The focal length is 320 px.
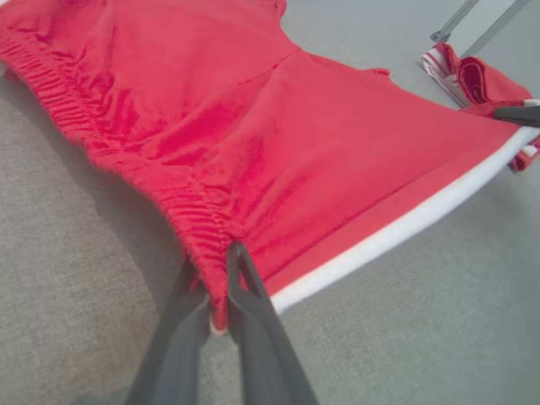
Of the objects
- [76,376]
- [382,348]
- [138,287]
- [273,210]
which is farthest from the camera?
[382,348]

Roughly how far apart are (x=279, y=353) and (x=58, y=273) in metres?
0.11

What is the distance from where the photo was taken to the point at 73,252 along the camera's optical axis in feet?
0.42

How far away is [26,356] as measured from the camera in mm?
101

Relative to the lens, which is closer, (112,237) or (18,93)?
(112,237)

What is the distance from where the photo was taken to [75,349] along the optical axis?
0.359 ft

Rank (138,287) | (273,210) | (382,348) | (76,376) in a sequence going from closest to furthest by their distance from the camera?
(76,376) → (138,287) → (273,210) → (382,348)

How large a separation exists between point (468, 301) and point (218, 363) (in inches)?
7.76

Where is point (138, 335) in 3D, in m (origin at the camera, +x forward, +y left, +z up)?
(0.123, 0.055, -0.056)

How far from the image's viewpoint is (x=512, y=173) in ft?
1.26

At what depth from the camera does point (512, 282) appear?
0.28 meters

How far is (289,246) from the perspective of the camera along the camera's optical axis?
14.6 cm

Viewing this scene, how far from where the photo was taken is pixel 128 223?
14.6 centimetres

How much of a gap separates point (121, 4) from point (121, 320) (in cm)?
20.9

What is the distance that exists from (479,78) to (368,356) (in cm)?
37.7

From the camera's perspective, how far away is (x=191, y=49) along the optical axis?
0.21m

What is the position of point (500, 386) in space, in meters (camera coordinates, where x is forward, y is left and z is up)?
(0.219, -0.154, -0.123)

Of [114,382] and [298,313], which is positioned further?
[298,313]

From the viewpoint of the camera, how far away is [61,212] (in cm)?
13.4

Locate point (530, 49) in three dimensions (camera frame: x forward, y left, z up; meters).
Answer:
(1.084, -0.789, 0.464)

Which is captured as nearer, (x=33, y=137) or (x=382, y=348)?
(x=33, y=137)

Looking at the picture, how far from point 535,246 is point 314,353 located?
0.956ft

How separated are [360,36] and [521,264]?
308mm
